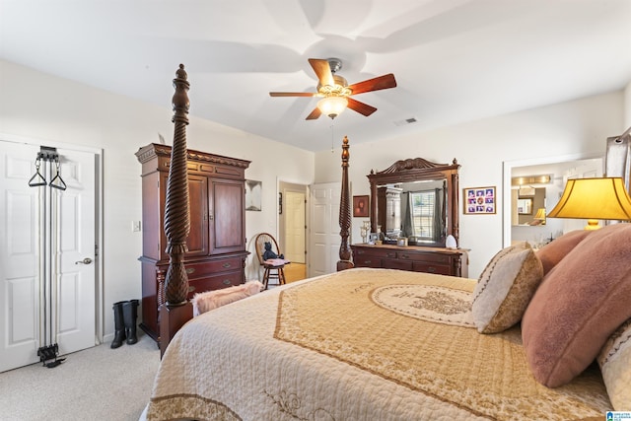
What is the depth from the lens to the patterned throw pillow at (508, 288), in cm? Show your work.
Opposite edges: (529, 244), (481, 333)
True span parallel to the image plane ≈ 38.5 cm
Apparent span = √((529 − 481)² + (333 − 244)²) = 101 px
Focal length ≈ 280 px
Distance from the camera = focal length × true span ÷ apparent span = 280 × 38.5 ÷ 101 = 106.7 cm
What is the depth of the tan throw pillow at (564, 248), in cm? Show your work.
Opposite edges: (543, 275), (591, 230)
True span parallel to the image plane ≈ 29.0 cm
Apparent span = √((591 − 543)² + (275 − 230)²) = 66 px
Distance from the camera = focal length × true span ÷ apparent span = 280 × 29.0 ÷ 66 = 123.0 cm
